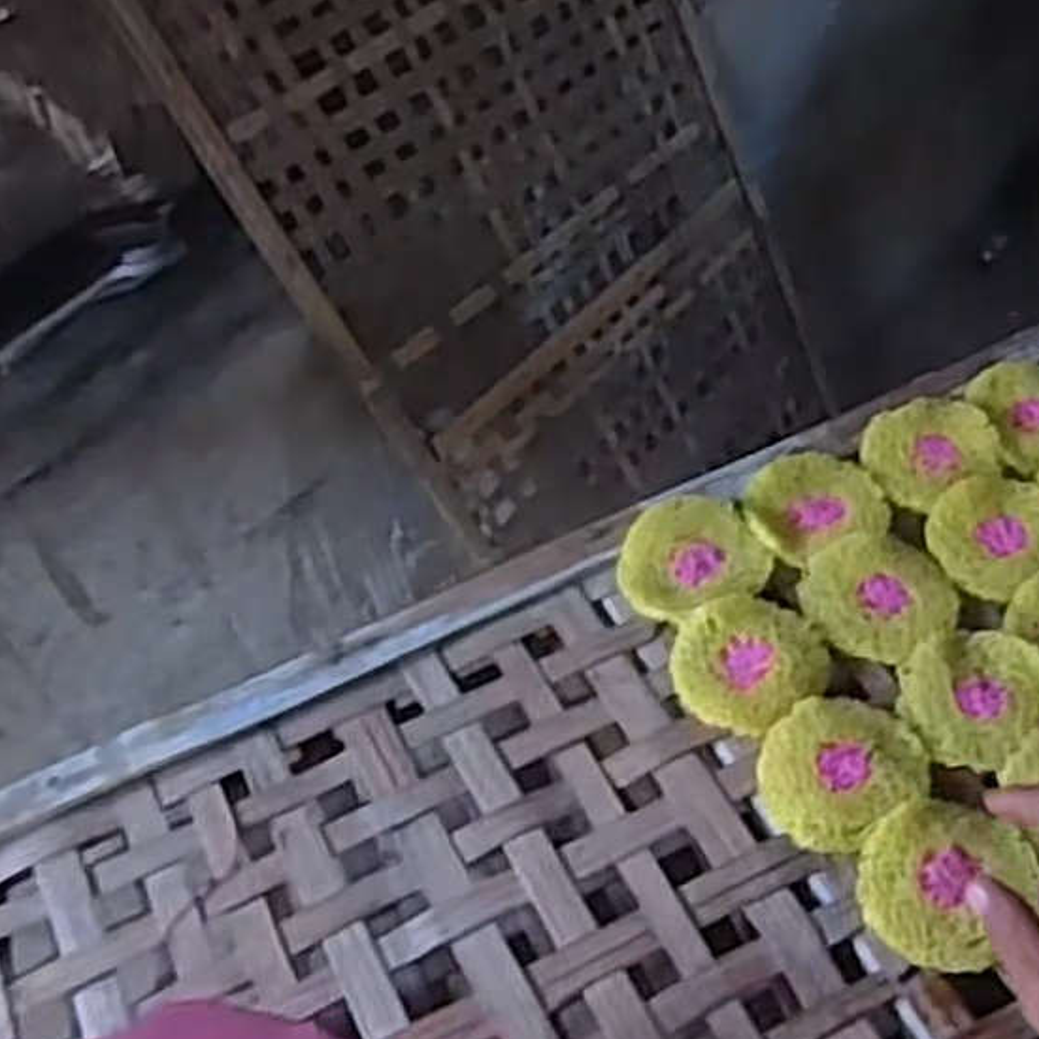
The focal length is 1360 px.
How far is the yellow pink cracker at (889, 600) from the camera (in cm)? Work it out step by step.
Edge pixels: (819, 549), (910, 656)
True size ≈ 7.4 cm
Size in the image = √((910 − 819)² + (656 − 549)²) = 140 px
Distance = focal length × true size / size in the image = 1360 × 7.4 / 140 = 71.9 cm
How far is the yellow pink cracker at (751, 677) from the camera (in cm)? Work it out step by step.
Edge pixels: (668, 668), (833, 668)
True size ≈ 8.2 cm
Size in the image = 833 − 668 = 165 px
Distance = focal length × true size / size in the image = 1360 × 8.2 / 165 = 67.6 cm
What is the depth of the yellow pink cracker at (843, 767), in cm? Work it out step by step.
Edge pixels: (756, 777), (931, 777)
True size ≈ 8.3 cm
Size in the image = 931 − 756 = 175 px
Distance = focal length × true size / size in the image = 1360 × 8.3 / 175 = 64.5 cm
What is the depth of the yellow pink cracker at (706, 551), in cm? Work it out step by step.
Edge pixels: (616, 564), (776, 564)
True size ≈ 8.6 cm
Size in the image = 776 − 616 = 160 px
Distance = focal length × true size / size in the image = 1360 × 8.6 / 160 = 73.1 cm
